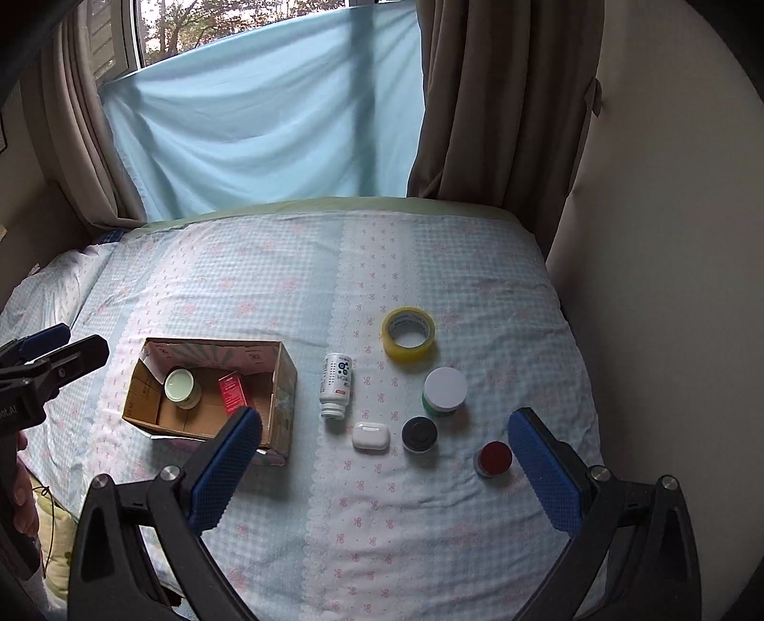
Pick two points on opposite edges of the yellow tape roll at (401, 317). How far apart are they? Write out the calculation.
True size: about 10.5 cm
Opposite edges: (408, 306), (408, 361)
Size in the image = 361 - 306 = 55 px
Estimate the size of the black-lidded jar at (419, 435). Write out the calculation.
True size: about 5.3 cm
Opposite edges: (401, 435), (437, 435)
Size in the image = 437 - 401 = 36 px
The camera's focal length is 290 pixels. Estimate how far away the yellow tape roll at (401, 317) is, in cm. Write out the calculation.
Distance = focal length * true size / size in the image = 290 * 10.5 / 55 = 55.4 cm
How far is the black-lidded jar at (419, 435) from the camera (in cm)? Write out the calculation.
Distance = focal length * true size / size in the image = 290 * 5.3 / 36 = 42.7 cm
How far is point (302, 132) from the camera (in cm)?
83.0
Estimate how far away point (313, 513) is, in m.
0.378
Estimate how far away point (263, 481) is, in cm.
40.6
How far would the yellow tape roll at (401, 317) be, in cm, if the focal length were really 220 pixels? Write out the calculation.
Distance = focal length * true size / size in the image = 220 * 10.5 / 55 = 42.0 cm
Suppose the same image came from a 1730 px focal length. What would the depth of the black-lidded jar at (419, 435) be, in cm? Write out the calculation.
Distance = focal length * true size / size in the image = 1730 * 5.3 / 36 = 254.7 cm
